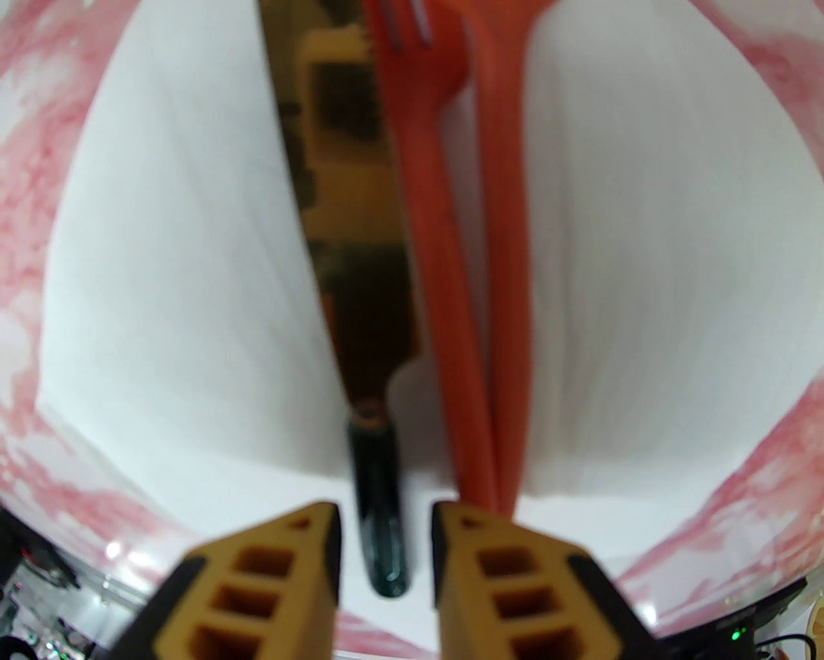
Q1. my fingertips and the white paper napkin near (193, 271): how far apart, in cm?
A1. approx. 7.2 centimetres

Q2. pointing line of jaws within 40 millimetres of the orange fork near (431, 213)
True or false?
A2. false

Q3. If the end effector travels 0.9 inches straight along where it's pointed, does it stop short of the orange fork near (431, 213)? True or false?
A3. false

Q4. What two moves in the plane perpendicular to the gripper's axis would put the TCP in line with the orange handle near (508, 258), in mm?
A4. 19 millimetres to the right and 60 millimetres up

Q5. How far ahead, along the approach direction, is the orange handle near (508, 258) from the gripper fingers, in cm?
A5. approx. 1.1 centimetres

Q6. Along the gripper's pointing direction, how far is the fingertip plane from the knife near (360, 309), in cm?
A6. approx. 1.1 centimetres

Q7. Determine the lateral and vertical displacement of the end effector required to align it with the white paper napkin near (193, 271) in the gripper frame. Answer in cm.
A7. 4.4 centimetres to the left and 5.3 centimetres up

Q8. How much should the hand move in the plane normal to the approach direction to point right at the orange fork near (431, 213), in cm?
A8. 0.5 centimetres to the right and 6.7 centimetres up

